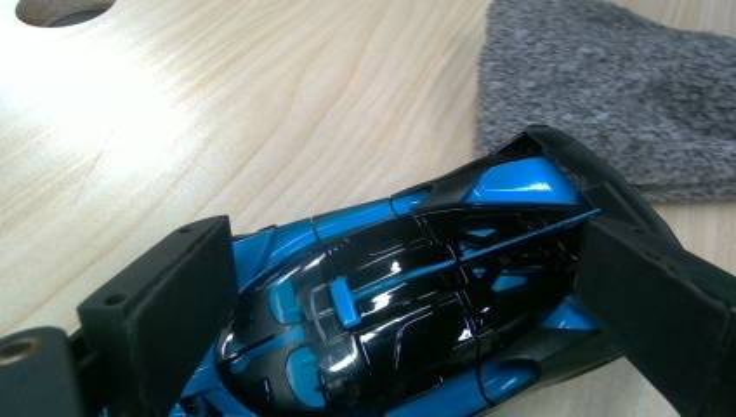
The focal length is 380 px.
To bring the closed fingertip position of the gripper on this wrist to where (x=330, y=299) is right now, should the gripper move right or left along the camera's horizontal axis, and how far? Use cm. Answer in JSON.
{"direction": "left", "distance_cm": 1.8}

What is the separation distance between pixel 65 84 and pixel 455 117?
177 millimetres

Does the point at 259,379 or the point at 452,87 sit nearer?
the point at 259,379

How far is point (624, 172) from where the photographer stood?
14.8 centimetres

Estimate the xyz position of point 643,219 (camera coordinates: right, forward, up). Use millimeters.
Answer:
(70, 95, -3)

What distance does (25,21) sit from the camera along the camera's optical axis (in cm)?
19.6

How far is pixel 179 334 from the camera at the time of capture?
2.56 inches

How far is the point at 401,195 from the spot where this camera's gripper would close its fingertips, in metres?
0.012

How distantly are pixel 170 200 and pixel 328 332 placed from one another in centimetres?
8.9

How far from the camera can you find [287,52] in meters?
0.189

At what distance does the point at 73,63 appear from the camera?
0.581ft

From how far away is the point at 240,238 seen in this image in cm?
10.3

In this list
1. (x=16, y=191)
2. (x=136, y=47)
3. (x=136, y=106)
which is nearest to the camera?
(x=16, y=191)

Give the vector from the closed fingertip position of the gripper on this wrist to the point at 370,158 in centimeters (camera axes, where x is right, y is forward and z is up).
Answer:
(-0.9, 4.0, 2.8)

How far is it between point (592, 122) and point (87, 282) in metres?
0.200

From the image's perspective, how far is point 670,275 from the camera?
0.204 feet

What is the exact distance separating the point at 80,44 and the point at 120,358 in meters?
0.197

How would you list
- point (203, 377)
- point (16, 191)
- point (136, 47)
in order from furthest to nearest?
point (136, 47) > point (16, 191) > point (203, 377)

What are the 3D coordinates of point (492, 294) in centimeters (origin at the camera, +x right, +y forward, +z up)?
(3.0, 9.1, -2.1)

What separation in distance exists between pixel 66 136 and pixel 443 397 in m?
0.172

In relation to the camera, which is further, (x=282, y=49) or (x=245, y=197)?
(x=282, y=49)

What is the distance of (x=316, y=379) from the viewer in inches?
3.31

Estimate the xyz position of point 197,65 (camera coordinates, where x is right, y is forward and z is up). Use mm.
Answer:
(-82, 180, 69)

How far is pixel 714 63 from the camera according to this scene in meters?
0.159

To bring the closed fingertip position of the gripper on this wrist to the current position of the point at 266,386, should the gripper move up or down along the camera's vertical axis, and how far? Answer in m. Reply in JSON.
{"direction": "down", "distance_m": 0.033}

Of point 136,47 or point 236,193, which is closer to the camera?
point 236,193

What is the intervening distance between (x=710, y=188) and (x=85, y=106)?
262 millimetres
